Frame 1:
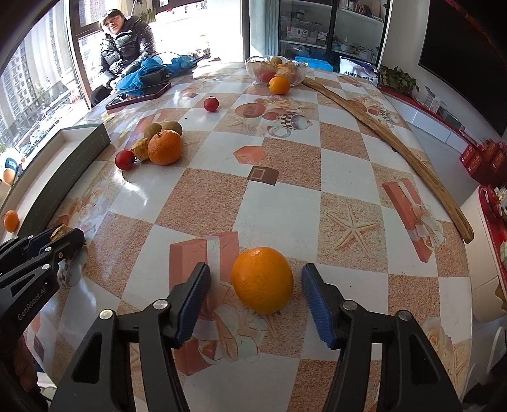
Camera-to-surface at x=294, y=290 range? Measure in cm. 11.8 centimetres
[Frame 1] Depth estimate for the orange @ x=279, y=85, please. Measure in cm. 26.5 centimetres
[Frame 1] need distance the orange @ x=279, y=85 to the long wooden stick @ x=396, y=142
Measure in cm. 20.1 centimetres
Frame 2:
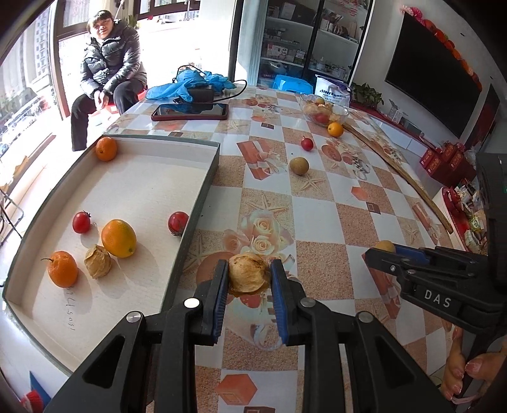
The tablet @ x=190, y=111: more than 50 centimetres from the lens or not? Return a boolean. false
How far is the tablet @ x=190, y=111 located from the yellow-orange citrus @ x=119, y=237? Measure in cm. 31.0 centimetres
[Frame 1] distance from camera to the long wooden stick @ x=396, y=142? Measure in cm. 20.2 centimetres
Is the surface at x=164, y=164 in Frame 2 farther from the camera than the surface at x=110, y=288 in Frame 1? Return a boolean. true
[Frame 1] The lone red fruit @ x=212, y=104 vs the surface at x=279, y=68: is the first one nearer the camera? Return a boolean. true
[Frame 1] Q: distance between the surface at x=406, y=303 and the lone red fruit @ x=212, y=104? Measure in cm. 31.2 centimetres
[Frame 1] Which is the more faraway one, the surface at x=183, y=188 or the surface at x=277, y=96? the surface at x=277, y=96
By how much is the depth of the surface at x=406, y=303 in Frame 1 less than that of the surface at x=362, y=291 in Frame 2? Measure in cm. 6.8 centimetres
